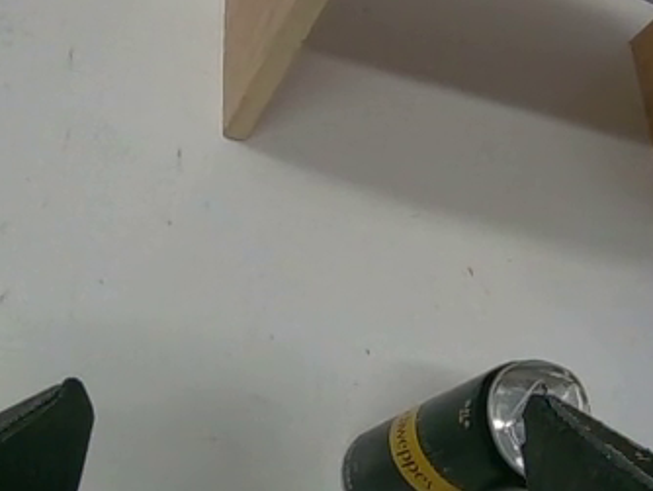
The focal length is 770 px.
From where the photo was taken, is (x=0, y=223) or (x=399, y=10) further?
(x=399, y=10)

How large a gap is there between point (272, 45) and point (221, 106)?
90 mm

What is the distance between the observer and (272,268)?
458mm

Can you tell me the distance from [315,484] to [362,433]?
0.043 metres

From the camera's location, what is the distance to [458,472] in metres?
0.319

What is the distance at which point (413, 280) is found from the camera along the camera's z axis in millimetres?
498

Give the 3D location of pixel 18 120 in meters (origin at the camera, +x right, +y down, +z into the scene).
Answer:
(-0.171, -0.069, 0.433)

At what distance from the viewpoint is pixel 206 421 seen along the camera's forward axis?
40.1 cm

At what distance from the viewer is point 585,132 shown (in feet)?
2.079

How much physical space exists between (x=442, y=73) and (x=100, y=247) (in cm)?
30.2

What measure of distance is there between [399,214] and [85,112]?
20.7 centimetres

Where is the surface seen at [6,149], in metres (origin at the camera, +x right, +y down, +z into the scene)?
(-0.174, -0.052, 0.423)

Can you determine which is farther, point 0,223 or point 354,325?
point 354,325

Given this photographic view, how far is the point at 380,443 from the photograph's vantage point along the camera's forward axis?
383mm

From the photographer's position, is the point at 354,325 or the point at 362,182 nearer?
the point at 354,325

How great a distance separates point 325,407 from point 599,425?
0.323 meters

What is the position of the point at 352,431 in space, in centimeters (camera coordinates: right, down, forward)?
(1.5, 10.7, 43.4)

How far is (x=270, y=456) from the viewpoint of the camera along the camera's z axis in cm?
40.8

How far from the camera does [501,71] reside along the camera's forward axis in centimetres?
62.1

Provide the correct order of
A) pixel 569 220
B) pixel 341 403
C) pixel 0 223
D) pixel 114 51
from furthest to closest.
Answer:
pixel 569 220 → pixel 114 51 → pixel 341 403 → pixel 0 223

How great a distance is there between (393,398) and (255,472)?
0.100 m

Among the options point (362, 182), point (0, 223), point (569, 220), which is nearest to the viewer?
point (0, 223)

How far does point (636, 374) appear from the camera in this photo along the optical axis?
54.4cm
